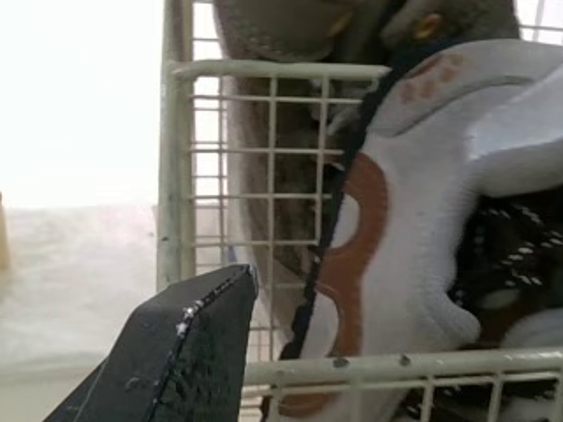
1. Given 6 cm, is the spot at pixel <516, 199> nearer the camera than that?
no
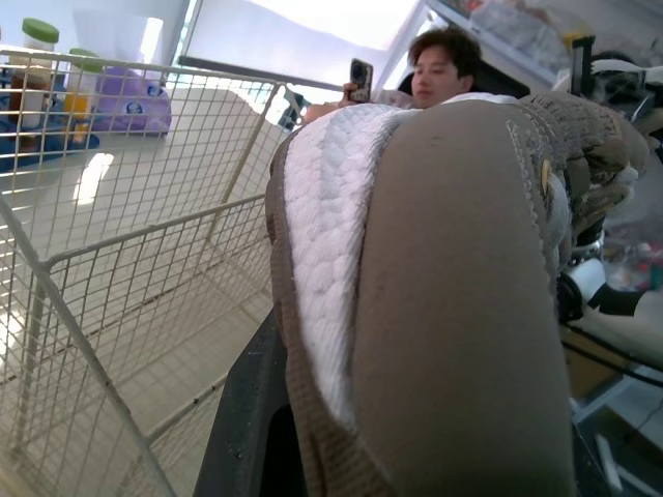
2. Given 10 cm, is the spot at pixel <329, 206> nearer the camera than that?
yes
